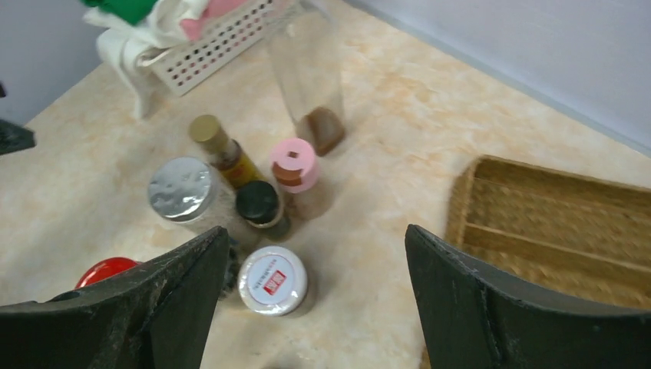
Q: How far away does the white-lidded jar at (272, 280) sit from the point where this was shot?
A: 29.4 centimetres.
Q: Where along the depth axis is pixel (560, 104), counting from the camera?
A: 45.1 centimetres.
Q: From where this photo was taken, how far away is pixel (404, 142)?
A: 44.1 centimetres.
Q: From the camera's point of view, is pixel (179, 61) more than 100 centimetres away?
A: No.
